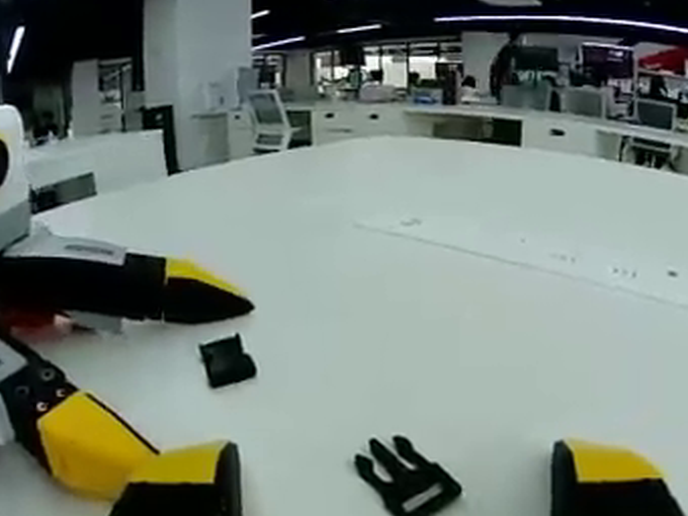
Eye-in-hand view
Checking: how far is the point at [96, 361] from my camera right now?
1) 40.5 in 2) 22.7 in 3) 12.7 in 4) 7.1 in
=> 4) 7.1 in
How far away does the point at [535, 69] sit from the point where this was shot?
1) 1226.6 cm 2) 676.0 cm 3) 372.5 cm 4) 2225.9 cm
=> 3) 372.5 cm
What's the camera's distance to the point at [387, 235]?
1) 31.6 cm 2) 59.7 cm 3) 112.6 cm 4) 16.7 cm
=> 1) 31.6 cm
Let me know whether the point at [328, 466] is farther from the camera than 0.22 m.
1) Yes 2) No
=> 2) No
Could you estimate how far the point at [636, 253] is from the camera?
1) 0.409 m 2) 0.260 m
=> 2) 0.260 m
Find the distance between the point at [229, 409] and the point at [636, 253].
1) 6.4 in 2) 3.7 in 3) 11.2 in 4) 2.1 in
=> 3) 11.2 in
